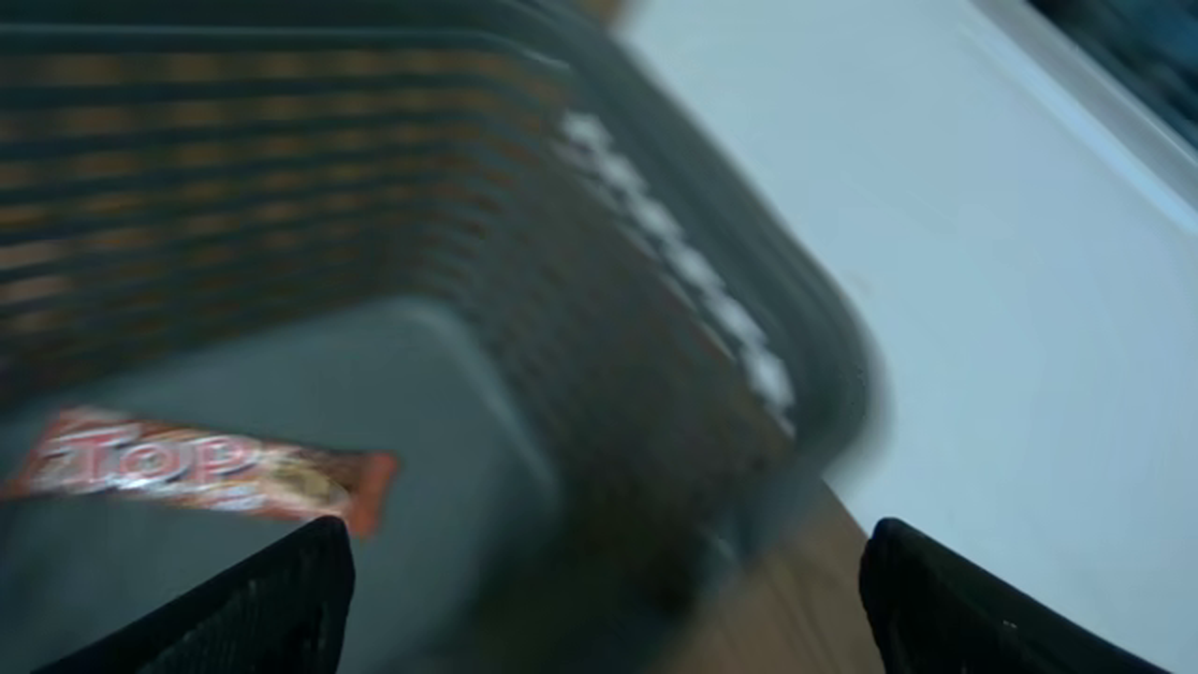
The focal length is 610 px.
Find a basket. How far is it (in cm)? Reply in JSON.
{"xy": [384, 234], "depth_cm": 39.8}
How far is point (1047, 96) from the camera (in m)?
0.394
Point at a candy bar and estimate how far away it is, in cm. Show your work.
Location: (105, 450)
Edge pixels: (197, 507), (205, 430)
Size in the image = √((205 − 197)² + (507 − 430)²) = 77 px
Actual size ≈ 4.3 cm
Depth = focal length × actual size / size in the image = 610 × 4.3 / 77 = 34.1 cm
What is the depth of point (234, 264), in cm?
34.2
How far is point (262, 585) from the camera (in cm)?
7.5
